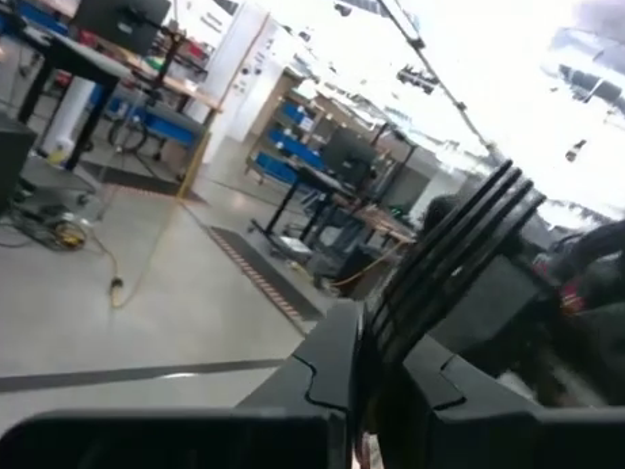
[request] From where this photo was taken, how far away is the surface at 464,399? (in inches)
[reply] 2.3 inches
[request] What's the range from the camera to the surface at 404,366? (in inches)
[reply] 2.8 inches
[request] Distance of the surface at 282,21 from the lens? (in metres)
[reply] 5.342 metres
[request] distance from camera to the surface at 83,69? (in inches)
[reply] 105.2 inches
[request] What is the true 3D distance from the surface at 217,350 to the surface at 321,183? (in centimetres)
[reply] 256.2 centimetres
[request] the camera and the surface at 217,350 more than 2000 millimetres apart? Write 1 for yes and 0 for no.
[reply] 1
